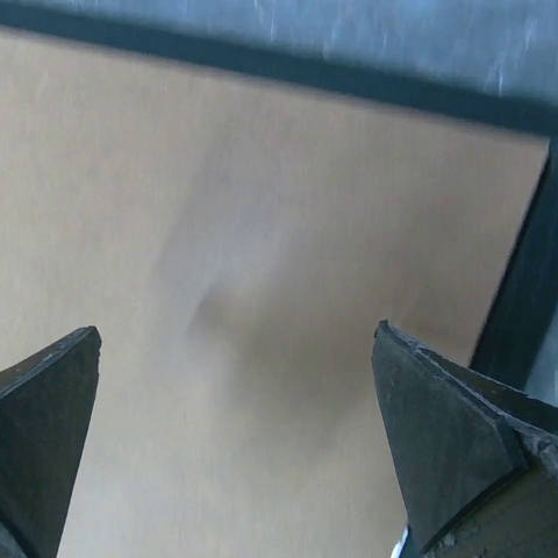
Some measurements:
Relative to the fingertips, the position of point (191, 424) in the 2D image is lower.
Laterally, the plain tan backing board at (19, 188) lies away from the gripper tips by 4 inches left.
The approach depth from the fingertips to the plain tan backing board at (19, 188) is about 4 inches.
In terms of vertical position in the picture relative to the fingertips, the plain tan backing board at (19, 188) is further up.
